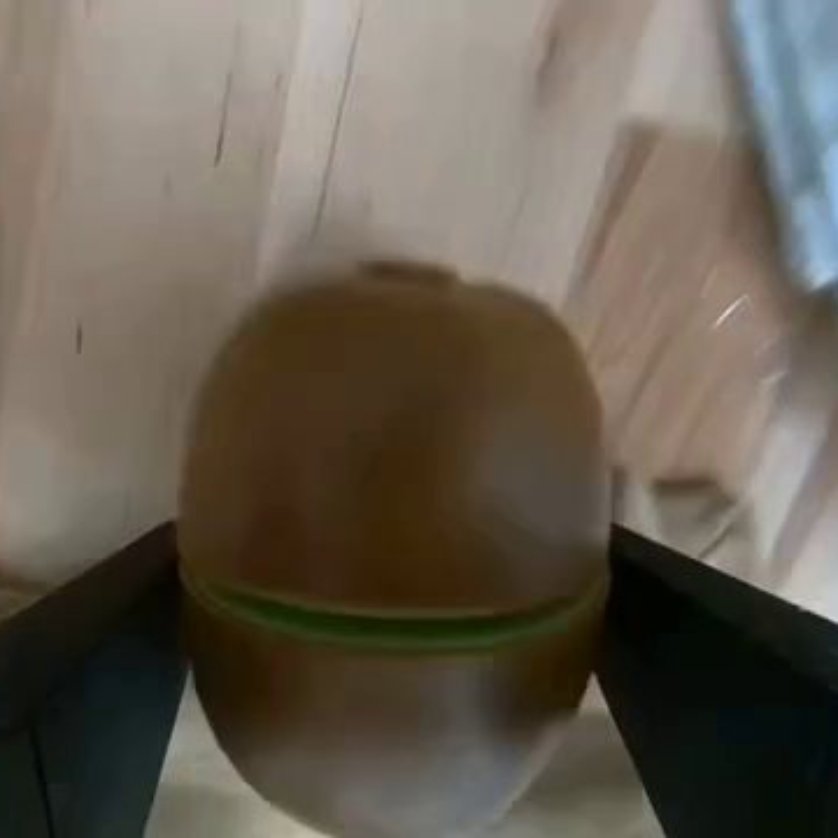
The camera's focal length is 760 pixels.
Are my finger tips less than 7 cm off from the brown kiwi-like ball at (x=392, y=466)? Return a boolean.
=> true
